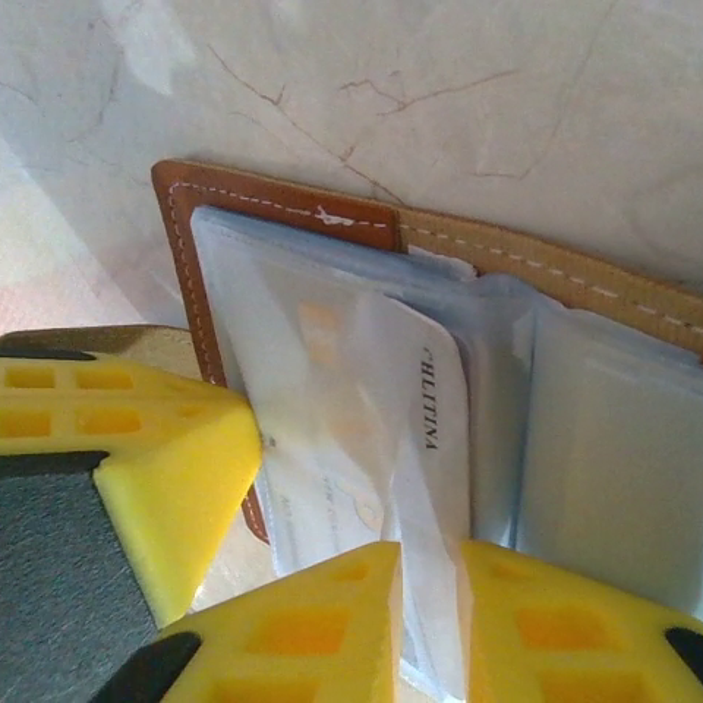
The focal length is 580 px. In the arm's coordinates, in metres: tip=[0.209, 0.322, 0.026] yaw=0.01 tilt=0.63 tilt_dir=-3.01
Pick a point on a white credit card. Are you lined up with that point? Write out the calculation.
White credit card: pixel (385, 428)
Spot straight below the gripper: (434, 563)
Gap right in the image ≈ -0.010 m
Gap up in the image ≈ 0.023 m
Image right, in the arm's axes = (cos(yaw), sin(yaw)) = (cos(0.01), sin(0.01)) = (1.000, 0.010)
Image up, in the arm's axes = (-sin(yaw), cos(yaw)) = (-0.010, 1.000)
Move = gap right * image right + gap up * image up = -0.010 * (1.000, 0.010) + 0.023 * (-0.010, 1.000) = (-0.010, 0.023) m
Goal = tip + move = (0.209, 0.322) + (-0.010, 0.023) = (0.199, 0.345) m
Distance to move = sqrt((-0.010)^2 + 0.023^2) = 0.025 m
Lined up (within 0.02 m)? 0.025 >= 0.02, so no
